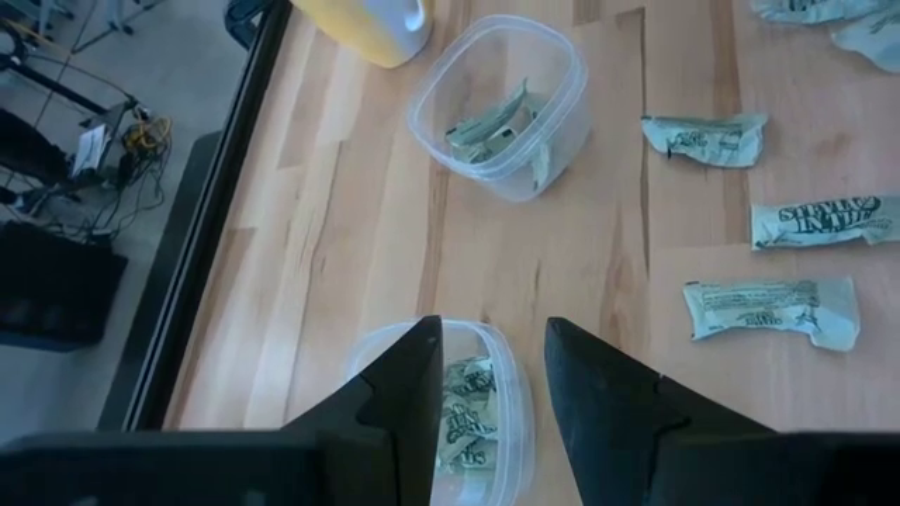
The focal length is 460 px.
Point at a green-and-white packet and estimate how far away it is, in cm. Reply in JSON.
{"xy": [807, 307], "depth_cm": 17.4}
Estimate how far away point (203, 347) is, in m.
0.367
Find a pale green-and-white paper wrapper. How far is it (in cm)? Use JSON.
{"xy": [817, 224], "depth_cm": 17.9}
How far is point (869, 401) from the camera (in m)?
0.162
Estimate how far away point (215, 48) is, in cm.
269.2
